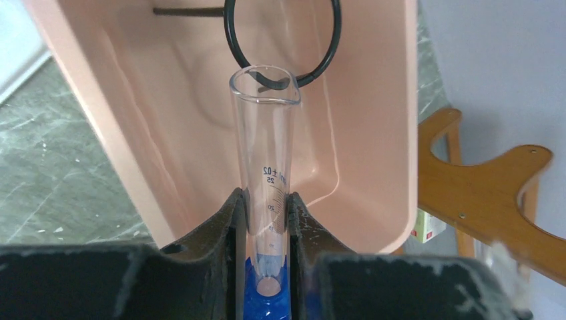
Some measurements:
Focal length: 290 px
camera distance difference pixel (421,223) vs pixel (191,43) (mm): 204
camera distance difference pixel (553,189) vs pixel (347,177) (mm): 83
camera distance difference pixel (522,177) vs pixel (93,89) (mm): 184
